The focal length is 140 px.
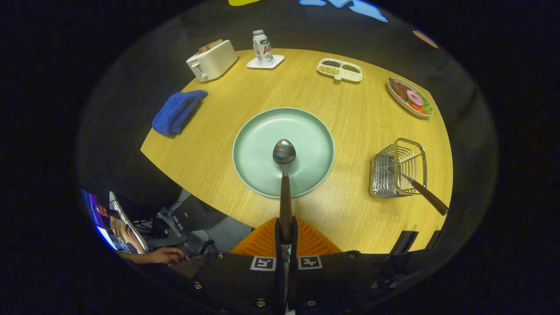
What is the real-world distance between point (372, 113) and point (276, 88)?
29.1 cm

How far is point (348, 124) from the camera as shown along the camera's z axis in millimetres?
309

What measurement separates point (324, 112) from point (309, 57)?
1.252ft

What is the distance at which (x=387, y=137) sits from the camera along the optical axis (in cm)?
28.6

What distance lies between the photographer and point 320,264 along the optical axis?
6.1 cm

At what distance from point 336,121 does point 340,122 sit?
0.036ft

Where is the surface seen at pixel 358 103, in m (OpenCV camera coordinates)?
(0.210, -0.193, 0.328)

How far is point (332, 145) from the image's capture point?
26.6cm

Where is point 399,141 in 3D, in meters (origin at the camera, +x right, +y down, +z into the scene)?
(0.298, -0.063, 0.275)

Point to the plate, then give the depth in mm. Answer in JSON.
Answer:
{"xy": [262, 131], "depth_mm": 317}

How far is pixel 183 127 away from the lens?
1.213ft

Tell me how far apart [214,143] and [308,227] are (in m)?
0.32

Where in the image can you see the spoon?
[284,175]

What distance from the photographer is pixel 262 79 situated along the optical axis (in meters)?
0.40

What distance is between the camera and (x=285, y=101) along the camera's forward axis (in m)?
0.35

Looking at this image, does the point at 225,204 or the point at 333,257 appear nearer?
the point at 333,257

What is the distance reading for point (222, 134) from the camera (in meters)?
0.34

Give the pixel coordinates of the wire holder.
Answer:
(397, 169)

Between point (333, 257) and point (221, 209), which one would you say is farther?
point (221, 209)
